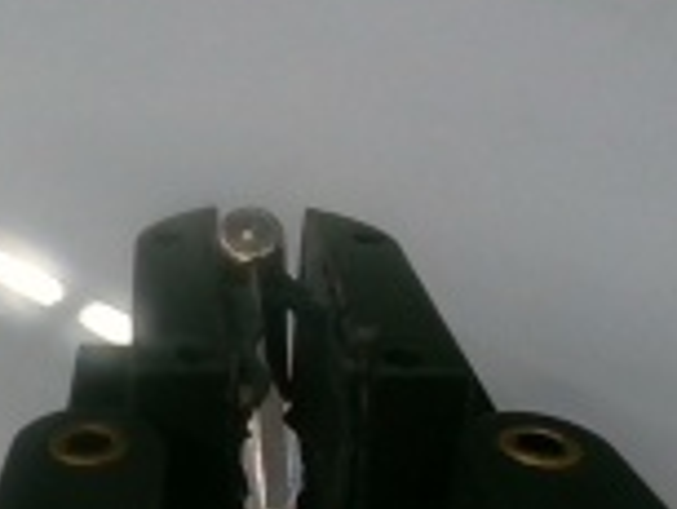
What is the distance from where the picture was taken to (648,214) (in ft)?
0.573

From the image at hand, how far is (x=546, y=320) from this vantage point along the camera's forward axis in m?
0.163

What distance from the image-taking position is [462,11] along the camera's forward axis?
0.204 meters

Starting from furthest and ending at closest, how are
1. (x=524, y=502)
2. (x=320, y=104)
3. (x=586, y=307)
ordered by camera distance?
1. (x=320, y=104)
2. (x=586, y=307)
3. (x=524, y=502)

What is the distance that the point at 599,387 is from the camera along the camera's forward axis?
0.156 metres

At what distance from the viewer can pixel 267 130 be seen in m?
0.186

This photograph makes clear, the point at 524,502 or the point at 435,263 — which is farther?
the point at 435,263

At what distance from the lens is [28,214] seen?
0.175m

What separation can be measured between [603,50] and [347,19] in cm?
5.0

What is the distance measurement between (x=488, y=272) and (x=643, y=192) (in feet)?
0.104

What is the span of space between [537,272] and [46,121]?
0.098m

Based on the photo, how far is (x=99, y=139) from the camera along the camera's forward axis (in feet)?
0.609

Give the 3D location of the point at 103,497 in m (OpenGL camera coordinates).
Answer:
(-0.016, -0.017, -0.065)

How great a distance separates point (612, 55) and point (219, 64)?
2.99 inches

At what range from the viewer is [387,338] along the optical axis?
0.081 meters

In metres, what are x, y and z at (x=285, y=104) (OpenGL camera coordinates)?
(-0.011, 0.030, -0.190)

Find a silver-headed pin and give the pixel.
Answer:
[245, 227]

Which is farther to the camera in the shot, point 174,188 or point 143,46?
point 143,46
